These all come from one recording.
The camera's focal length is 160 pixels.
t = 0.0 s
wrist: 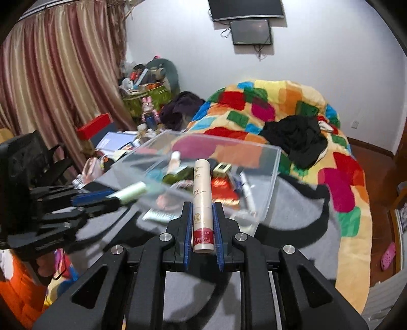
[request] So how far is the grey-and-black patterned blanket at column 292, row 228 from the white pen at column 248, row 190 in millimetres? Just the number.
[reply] 94
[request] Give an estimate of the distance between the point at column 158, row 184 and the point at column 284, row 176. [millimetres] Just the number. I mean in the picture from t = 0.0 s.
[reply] 229
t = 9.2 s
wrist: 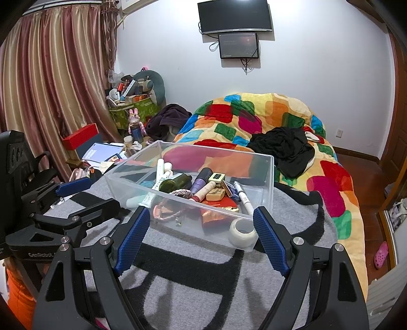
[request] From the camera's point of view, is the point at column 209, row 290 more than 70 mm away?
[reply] Yes
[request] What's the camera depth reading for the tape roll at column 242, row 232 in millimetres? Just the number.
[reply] 162
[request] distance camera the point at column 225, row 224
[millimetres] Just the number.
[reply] 165
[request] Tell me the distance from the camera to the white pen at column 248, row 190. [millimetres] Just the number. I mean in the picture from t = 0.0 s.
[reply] 238
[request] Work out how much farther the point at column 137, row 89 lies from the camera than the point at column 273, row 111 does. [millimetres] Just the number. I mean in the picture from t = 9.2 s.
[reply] 878
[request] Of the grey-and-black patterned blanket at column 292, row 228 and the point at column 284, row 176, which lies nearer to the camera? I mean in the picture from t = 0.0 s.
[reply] grey-and-black patterned blanket at column 292, row 228
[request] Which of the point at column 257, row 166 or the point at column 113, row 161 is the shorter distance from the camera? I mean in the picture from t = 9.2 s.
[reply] point at column 257, row 166
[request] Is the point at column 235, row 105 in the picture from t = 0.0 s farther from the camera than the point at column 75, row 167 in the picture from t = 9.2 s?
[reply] No
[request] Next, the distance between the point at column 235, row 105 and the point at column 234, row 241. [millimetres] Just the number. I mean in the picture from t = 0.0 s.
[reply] 798
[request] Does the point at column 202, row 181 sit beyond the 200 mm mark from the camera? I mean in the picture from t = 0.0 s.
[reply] No
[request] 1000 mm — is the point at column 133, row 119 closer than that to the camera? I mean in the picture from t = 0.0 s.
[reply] No
